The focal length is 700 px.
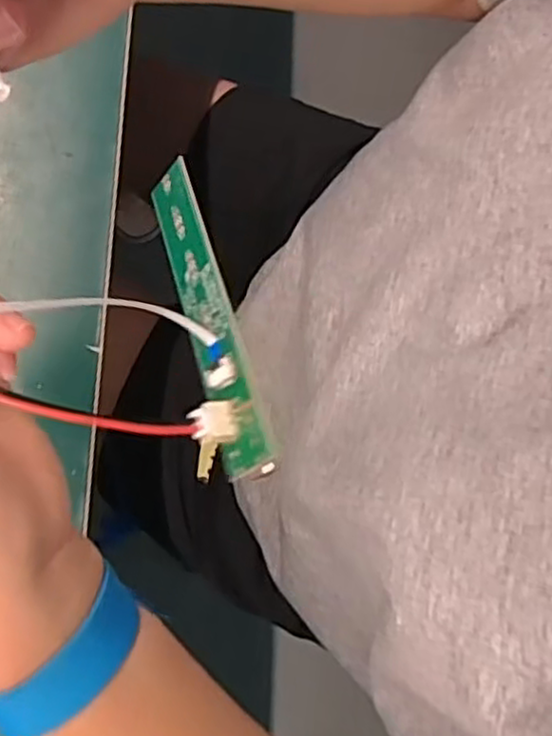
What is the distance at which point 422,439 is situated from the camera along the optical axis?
0.941ft

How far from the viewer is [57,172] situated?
1.202ft

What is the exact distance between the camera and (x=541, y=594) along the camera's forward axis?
0.24m

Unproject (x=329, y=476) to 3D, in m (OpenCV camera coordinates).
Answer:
(0.018, 0.042, 0.339)

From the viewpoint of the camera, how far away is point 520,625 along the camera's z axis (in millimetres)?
249

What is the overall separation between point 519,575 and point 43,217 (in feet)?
0.89

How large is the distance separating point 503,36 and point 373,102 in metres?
0.32

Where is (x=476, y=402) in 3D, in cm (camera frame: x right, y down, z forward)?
(6.4, 0.7, 27.1)

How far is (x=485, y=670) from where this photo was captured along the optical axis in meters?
0.25

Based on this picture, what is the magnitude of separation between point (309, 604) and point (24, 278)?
9.17 inches

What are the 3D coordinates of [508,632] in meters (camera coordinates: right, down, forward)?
(0.063, 0.073, 0.250)

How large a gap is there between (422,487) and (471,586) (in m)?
0.03

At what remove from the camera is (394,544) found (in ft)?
0.92

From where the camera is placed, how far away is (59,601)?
0.669 feet

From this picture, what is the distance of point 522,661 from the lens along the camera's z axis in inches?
9.80

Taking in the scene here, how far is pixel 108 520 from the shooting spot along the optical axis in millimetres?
540
